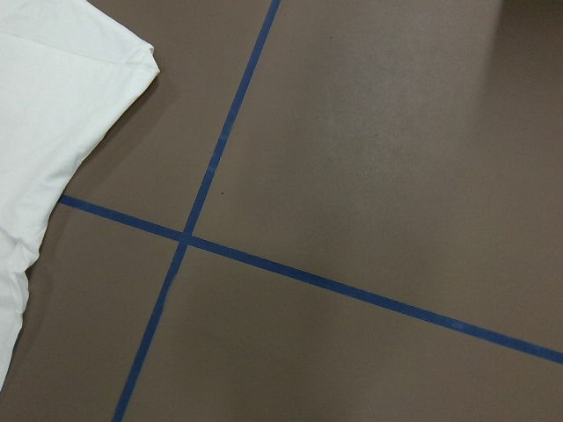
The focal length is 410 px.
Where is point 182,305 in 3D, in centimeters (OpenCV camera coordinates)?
(-9.9, 9.5, 40.2)

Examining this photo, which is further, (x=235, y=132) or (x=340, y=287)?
(x=235, y=132)

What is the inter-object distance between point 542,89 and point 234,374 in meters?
0.432

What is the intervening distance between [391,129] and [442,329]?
206mm

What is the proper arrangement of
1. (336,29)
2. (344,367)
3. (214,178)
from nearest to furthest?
(344,367) → (214,178) → (336,29)

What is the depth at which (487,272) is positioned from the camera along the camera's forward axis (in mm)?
394

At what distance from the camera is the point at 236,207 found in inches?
16.57

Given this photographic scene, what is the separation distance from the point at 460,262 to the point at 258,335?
0.209 metres

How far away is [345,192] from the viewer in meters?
0.418

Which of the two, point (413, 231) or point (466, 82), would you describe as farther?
point (466, 82)

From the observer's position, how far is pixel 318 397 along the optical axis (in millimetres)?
378

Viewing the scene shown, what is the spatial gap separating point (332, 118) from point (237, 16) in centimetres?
16.8

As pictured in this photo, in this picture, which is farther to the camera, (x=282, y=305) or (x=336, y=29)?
(x=336, y=29)

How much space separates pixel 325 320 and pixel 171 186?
209 millimetres

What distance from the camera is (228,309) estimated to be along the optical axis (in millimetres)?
399

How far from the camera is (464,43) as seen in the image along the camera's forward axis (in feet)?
1.465

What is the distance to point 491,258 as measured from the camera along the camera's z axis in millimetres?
396

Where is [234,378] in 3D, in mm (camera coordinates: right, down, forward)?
(-45, 160, 385)

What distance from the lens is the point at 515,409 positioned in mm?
367

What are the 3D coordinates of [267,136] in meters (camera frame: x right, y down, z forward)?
(-0.016, -0.078, 0.436)

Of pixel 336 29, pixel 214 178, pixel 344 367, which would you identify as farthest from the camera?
pixel 336 29

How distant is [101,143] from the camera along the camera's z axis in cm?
44.5

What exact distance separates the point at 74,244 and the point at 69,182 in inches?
2.71
